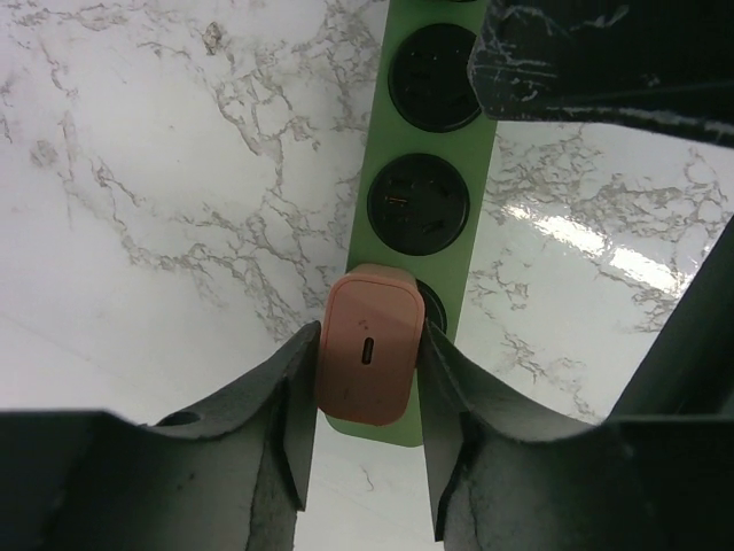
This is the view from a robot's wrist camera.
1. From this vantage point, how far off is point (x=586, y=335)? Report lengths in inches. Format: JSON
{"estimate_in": 7.6}
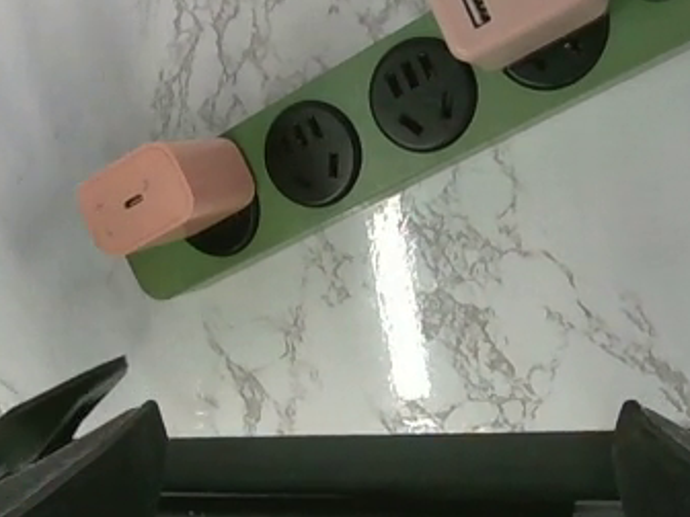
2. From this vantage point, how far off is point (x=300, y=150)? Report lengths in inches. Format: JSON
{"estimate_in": 11.3}
